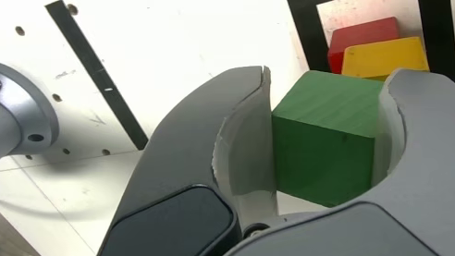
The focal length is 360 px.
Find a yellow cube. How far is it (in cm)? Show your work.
Location: (370, 61)
Edge pixels: (342, 66), (424, 54)
Span in the image = sqrt((424 - 342)^2 + (66 - 54)^2) = 83 px
Actual span ≈ 4.0 cm
Distance from the camera = focal length * actual span / span in the image = 360 * 4.0 / 83 = 17.3 cm
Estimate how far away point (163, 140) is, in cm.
8.9
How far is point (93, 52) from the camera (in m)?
0.300
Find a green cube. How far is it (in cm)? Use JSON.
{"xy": [321, 175], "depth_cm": 12.0}
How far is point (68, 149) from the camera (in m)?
0.377
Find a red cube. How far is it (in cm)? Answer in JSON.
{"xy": [382, 30], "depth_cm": 21.9}
